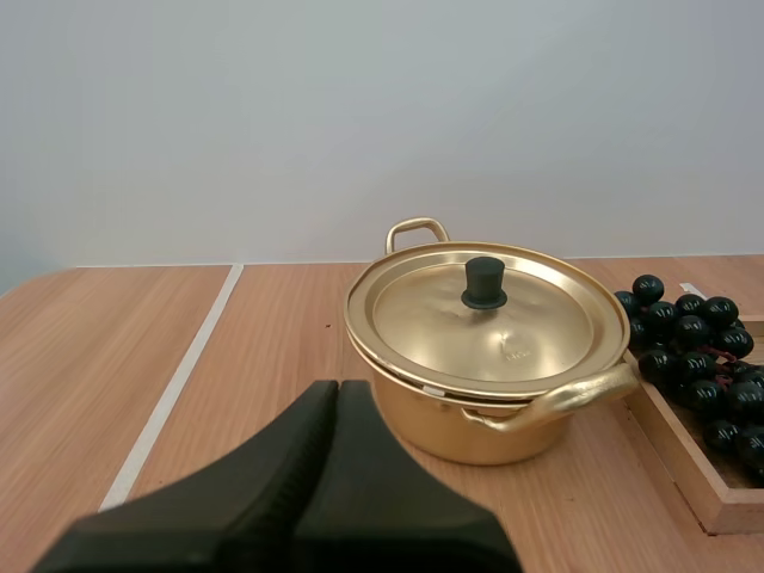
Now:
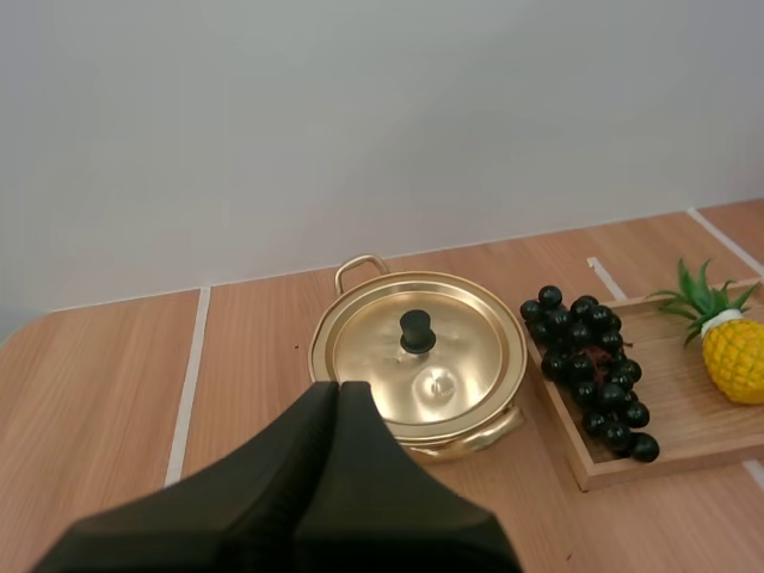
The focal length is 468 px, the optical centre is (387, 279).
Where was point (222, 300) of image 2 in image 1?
[254, 277]
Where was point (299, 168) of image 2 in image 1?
[363, 134]
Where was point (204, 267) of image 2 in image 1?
[242, 240]
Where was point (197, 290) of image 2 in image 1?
[229, 266]
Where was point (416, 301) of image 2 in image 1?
hidden
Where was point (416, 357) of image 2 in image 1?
[480, 313]
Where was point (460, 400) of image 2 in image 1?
[536, 366]
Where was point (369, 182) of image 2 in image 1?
[436, 161]
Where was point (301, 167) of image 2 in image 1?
[366, 133]
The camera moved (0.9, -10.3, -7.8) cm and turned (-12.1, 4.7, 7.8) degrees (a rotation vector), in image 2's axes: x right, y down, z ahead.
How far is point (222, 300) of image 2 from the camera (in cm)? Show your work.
In image 1: (254, 277)
Lens distortion: small
With the camera's turn undone = (254, 277) rotated by (12.1, -4.7, -7.8) degrees = (202, 197)
Disparity in y = 197 − 300 = -103 px
Pixels from centre = 197 − 279 = -82 px
Depth = (focal length × move down − pixels from centre × move ahead) / disparity = (468 × (-10.3) − (-82) × (-7.8)) / (-103) = (-4820.4 − 639.6) / (-103) = -5460 / (-103) = 53.0 cm
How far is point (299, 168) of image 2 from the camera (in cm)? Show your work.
In image 1: (363, 134)
Lens distortion: small
With the camera's turn undone = (363, 134) rotated by (12.1, -4.7, -7.8) degrees = (291, 22)
Disparity in y = 22 − 168 = -146 px
Pixels from centre = 22 − 279 = -257 px
Depth = (focal length × move down − pixels from centre × move ahead) / disparity = (468 × (-10.3) − (-257) × (-7.8)) / (-146) = (-4820.4 − 2004.6) / (-146) = -6825 / (-146) = 46.7 cm
